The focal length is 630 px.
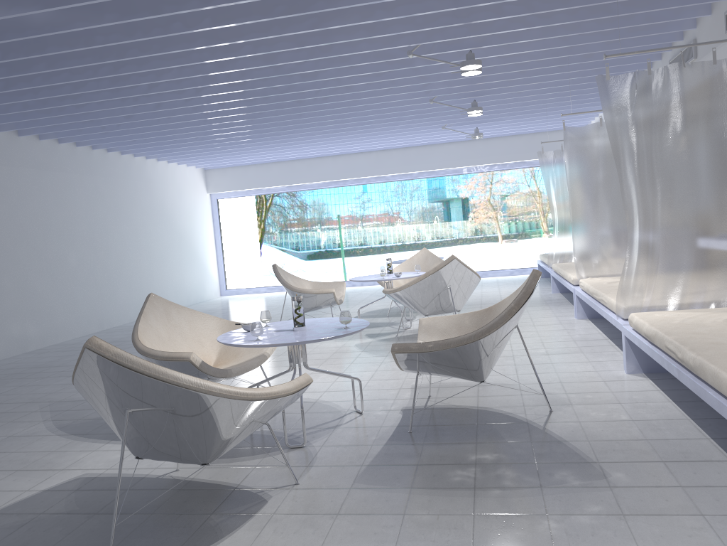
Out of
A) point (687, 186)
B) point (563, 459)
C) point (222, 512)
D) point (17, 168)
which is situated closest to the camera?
point (222, 512)

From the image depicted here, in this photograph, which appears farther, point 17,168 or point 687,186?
point 17,168

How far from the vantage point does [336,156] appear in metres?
11.6

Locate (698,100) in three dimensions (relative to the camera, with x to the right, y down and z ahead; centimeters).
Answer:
(201, -103, 378)

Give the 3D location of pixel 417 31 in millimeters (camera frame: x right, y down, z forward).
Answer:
(426, -1889, 4935)

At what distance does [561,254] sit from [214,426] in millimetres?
6787

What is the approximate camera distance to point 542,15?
15.6ft

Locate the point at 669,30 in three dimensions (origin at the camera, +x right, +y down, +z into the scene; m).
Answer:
(2.54, -2.02, 5.23)

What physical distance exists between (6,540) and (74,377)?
68 centimetres

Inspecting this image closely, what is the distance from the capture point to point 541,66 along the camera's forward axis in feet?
20.0

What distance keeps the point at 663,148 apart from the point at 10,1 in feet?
13.0

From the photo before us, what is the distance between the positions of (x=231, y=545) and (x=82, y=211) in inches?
281

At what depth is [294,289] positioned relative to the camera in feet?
21.4

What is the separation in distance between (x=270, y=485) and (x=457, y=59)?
4.21m

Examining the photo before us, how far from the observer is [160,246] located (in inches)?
402

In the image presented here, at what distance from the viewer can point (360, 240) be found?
528 inches

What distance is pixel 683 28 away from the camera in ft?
17.1

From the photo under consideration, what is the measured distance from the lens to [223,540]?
2205 mm

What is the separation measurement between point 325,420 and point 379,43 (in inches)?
120

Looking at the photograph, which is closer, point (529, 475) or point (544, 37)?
point (529, 475)

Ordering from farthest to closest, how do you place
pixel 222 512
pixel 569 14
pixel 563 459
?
pixel 569 14, pixel 563 459, pixel 222 512

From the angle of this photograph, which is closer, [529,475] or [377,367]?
[529,475]

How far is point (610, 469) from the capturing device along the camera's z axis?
252 centimetres
